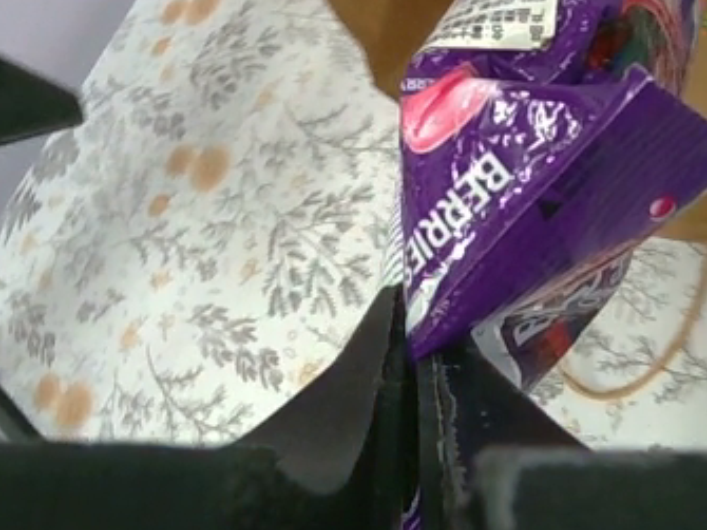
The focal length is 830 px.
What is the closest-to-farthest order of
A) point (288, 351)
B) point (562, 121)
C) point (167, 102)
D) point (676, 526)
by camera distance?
point (676, 526)
point (562, 121)
point (288, 351)
point (167, 102)

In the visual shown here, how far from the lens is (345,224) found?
533mm

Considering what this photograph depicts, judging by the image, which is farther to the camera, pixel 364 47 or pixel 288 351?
pixel 288 351

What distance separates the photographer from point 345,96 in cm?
57.7

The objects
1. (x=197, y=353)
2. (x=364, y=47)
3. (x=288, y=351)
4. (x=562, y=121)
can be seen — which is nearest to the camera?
(x=562, y=121)

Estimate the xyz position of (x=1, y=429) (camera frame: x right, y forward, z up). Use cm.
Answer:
(-26.7, 65.9, -12.4)

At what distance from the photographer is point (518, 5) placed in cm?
11.1

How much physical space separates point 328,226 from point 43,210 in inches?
13.35

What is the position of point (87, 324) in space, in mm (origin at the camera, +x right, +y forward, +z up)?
(-203, 657, -44)

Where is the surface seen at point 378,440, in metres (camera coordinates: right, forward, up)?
(0.003, 0.083, -0.017)

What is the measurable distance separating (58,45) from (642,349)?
2.147 feet

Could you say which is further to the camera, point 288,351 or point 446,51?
point 288,351

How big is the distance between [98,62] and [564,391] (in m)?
0.586

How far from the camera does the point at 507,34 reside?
109 millimetres

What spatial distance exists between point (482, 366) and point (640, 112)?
0.036m

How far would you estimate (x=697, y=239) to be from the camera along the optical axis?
15.17 inches

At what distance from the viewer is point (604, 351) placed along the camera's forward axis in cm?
40.1

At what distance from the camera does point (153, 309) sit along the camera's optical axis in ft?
2.027

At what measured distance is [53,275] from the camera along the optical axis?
2.327ft

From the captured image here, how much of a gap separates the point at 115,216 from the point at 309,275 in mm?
229

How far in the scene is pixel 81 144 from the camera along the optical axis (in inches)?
30.00

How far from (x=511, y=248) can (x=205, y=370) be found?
1.571 ft

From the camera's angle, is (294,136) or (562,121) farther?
(294,136)
